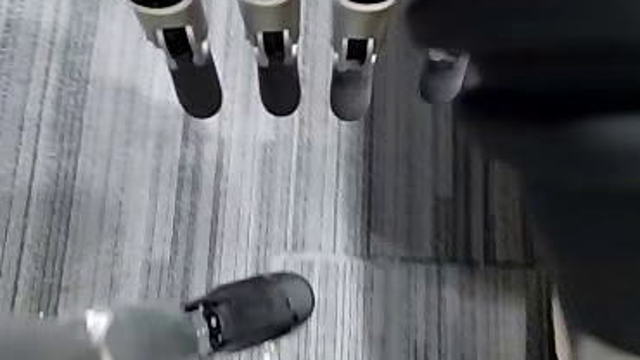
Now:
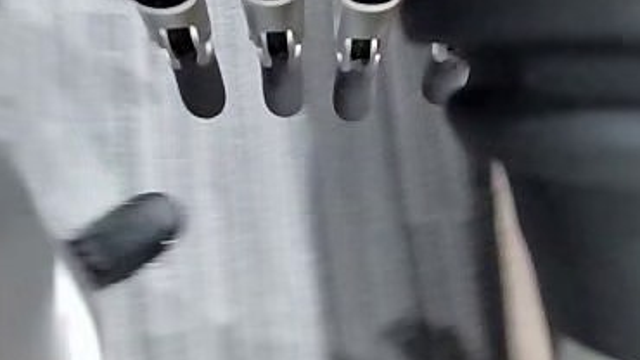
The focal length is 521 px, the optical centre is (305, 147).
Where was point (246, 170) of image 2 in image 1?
[258, 233]
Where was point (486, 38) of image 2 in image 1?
on the gripper
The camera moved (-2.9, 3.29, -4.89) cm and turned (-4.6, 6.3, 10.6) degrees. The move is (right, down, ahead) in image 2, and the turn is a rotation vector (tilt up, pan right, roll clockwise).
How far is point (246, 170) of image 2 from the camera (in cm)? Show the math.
Same point in image 1: (258, 233)
Lens distortion: small
Corrected for the turn = (258, 233) rotated by (4.6, -6.3, -10.6) degrees = (214, 204)
Shift in y = 204 - 170 = 34 px
Pixels from centre = 204 - 147 = 57 px
Depth = (focal length · move down - pixels from centre · move ahead) / shift = (521 · 3.29 - 57 · (-4.89)) / 34 = (1714.09 - (-278.73)) / 34 = 1992.82 / 34 = 58.6 cm
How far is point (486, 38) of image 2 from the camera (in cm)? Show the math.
Same point in image 1: it moves with the camera, so can't triangulate
Estimated depth ≈ 6.0 cm
